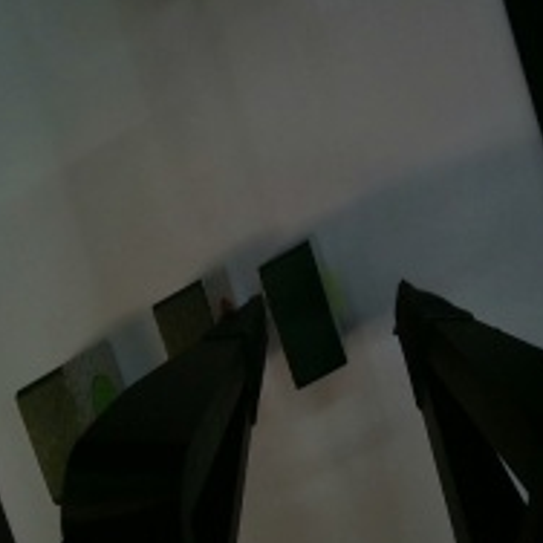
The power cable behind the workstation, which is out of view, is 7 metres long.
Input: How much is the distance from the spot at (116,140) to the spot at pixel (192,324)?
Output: Approximately 6.8 cm.
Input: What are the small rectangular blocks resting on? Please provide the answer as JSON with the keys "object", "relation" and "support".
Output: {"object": "small rectangular blocks", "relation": "on", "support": "pale flat surface"}
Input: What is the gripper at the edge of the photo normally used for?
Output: Grasping and holding objects.
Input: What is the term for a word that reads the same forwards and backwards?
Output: A word that reads the same forwards and backwards is called a palindrome.
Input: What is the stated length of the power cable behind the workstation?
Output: The power cable is stated to be 7 metres long.
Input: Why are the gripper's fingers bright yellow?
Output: They are not yellow; they are black.
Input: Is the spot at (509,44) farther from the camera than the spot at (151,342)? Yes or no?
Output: No.
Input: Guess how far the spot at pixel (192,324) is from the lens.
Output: 19.7 cm, roughly.
